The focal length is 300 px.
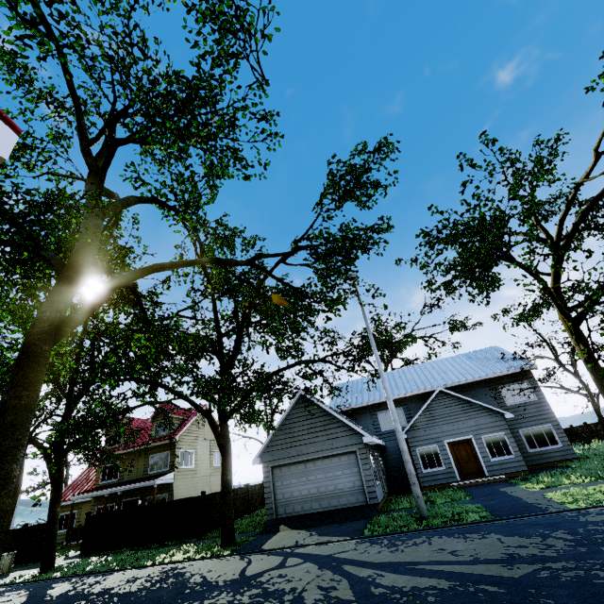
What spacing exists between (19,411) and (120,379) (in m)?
7.23

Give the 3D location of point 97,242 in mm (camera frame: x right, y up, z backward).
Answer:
(-6258, 1836, -9250)

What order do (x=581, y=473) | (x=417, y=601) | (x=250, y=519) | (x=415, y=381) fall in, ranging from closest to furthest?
(x=417, y=601)
(x=581, y=473)
(x=250, y=519)
(x=415, y=381)

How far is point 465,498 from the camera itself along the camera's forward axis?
1403 cm

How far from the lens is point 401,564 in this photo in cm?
740

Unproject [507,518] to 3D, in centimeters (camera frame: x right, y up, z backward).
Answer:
(672, -709, -988)

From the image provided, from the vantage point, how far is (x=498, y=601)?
16.2ft

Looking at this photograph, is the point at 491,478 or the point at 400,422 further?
the point at 400,422

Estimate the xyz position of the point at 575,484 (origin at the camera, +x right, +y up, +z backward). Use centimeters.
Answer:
(1156, -773, -1278)

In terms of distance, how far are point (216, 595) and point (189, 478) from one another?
2057 centimetres

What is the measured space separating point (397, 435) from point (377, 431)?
37.5 feet

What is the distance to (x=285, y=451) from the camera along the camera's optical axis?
17.2 m

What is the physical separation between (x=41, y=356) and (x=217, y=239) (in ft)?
45.6

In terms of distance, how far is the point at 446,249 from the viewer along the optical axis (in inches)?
393

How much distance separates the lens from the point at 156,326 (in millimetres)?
13023

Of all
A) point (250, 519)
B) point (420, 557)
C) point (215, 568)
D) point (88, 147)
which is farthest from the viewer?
point (250, 519)

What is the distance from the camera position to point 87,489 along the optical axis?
1058 inches

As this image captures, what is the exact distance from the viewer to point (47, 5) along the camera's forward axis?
322 inches

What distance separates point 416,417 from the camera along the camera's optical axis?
20062 millimetres

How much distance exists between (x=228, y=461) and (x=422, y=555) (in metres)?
10.3

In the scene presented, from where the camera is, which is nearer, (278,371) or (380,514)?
(380,514)

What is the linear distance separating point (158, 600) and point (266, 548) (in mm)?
4906

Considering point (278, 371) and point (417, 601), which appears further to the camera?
point (278, 371)
